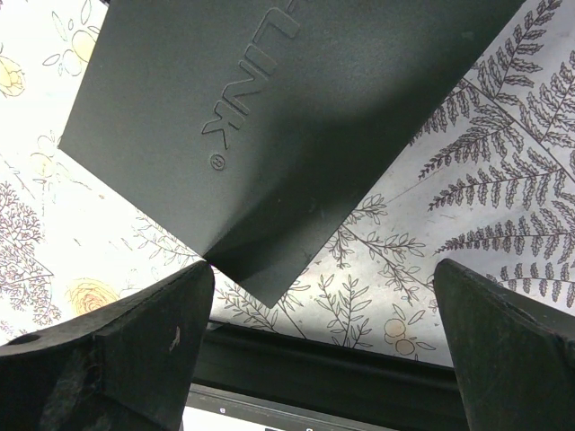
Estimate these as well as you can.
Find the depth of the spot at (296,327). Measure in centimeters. 17.7 cm
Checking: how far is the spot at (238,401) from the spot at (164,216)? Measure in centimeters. 7.6 cm
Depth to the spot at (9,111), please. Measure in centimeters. 18.5 cm
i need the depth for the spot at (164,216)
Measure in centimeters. 14.7 cm
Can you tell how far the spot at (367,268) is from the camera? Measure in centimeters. 15.7 cm
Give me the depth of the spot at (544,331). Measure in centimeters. 7.3 cm
